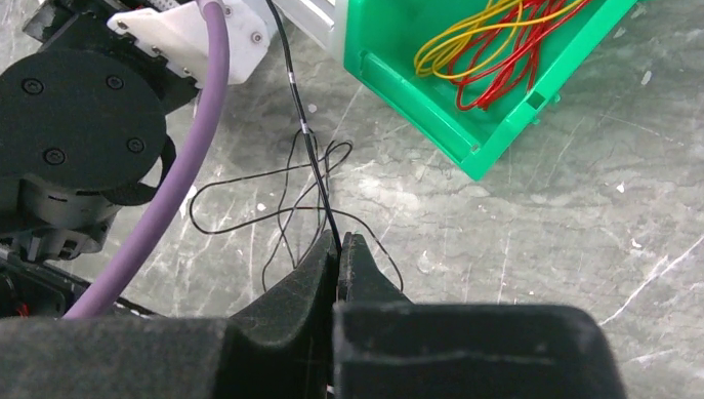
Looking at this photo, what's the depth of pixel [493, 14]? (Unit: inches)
10.9 inches.
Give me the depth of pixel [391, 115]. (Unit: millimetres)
325 millimetres.
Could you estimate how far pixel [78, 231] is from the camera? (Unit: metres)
0.204 metres.
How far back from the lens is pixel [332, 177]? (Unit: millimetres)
350 millimetres.
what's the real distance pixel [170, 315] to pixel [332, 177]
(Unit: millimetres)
222 millimetres.
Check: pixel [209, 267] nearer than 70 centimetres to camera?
Yes.
